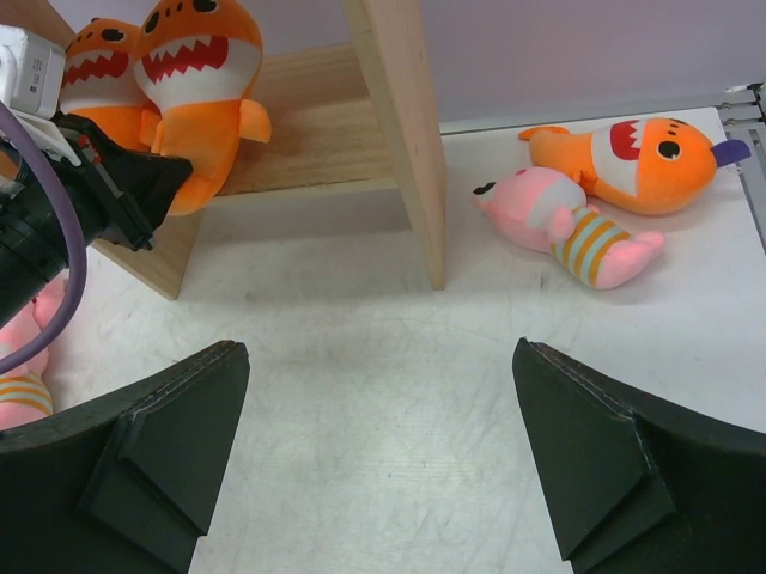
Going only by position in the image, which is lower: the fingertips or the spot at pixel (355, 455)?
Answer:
the spot at pixel (355, 455)
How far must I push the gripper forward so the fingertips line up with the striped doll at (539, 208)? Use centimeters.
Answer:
roughly 30.6 cm
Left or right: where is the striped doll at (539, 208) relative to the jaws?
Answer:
right
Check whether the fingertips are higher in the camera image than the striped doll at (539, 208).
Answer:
no
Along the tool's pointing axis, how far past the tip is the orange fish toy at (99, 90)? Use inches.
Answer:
roughly 13.3 in
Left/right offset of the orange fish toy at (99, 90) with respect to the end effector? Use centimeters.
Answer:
25.9 cm to the left
